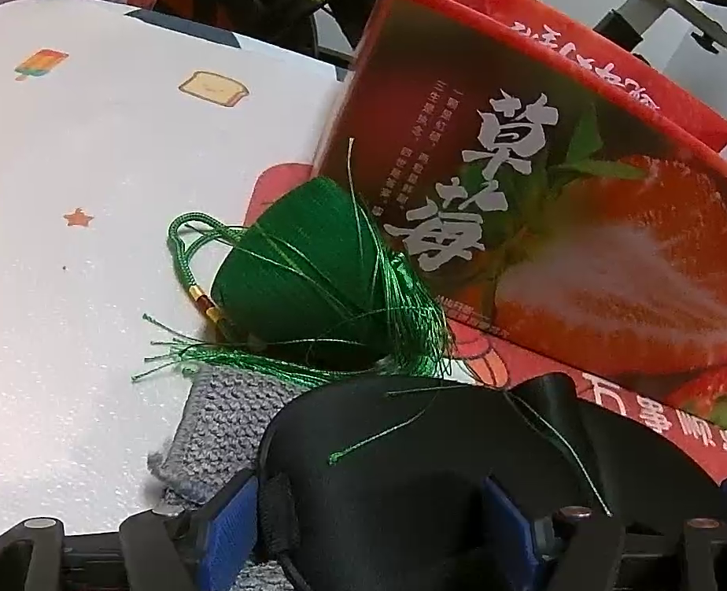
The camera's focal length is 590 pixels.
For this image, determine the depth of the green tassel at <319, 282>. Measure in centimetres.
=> It's 18.4 centimetres away.
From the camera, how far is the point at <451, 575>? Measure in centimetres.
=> About 13.3 centimetres from the camera.
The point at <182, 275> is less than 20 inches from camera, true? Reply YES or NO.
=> YES
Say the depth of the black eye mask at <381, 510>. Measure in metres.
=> The camera is 0.139 metres from the black eye mask at <381, 510>.
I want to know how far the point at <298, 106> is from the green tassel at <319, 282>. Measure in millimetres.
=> They're about 230 millimetres apart.
